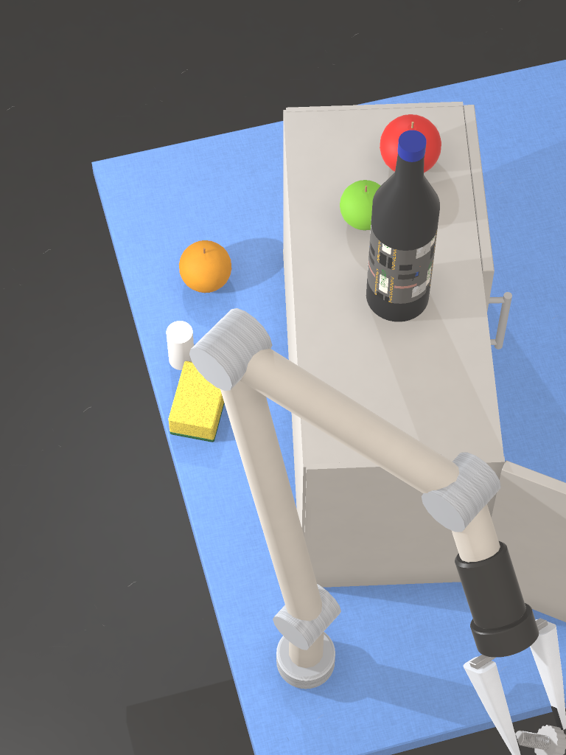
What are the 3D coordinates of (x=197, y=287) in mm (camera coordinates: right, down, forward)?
(-120, -126, 2640)

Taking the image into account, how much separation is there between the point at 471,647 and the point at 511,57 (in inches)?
73.82

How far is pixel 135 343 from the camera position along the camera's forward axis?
141.95 inches

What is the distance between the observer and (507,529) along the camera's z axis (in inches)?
89.71

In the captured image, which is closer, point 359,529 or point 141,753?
point 359,529

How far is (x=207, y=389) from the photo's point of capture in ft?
8.363

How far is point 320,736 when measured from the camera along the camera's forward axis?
2.343 meters

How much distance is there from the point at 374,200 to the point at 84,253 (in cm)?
166.3

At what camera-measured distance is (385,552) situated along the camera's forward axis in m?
2.364

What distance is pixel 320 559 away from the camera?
237.4 cm

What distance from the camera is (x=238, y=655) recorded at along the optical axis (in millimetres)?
2398

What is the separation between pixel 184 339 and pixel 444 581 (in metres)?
0.476

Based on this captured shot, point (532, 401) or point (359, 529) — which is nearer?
point (359, 529)

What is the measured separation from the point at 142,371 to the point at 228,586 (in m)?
1.177

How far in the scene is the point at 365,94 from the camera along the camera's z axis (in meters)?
3.915

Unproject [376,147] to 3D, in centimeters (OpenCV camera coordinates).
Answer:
(11.9, -29.2, 240.0)

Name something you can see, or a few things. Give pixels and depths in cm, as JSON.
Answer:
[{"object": "sponge", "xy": [195, 406], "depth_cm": 253.6}, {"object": "bolt", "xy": [544, 740], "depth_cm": 203.0}]
